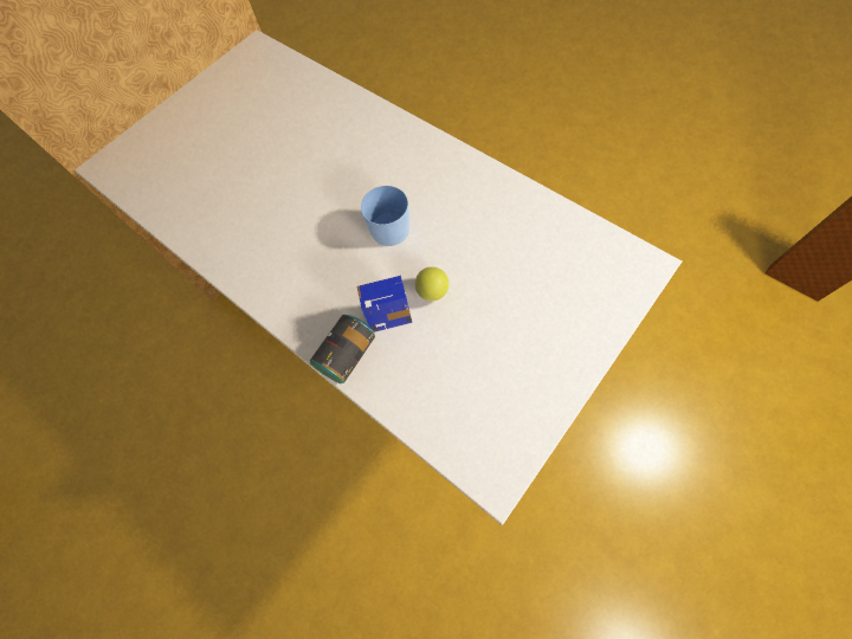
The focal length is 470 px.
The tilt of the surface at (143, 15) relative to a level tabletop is 90°.
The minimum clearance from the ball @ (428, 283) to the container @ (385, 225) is 9.8 cm.
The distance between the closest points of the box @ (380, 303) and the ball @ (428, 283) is 2.2 cm.
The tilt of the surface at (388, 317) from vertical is 0°.
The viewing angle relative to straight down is 24°.
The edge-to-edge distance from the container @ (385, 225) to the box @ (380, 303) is 13.1 cm.
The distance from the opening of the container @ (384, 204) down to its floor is 8.0 cm.
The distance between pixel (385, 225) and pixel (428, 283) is 14.8 cm.
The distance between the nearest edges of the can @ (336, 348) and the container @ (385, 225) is 18.4 cm.
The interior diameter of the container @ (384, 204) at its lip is 9.2 cm.
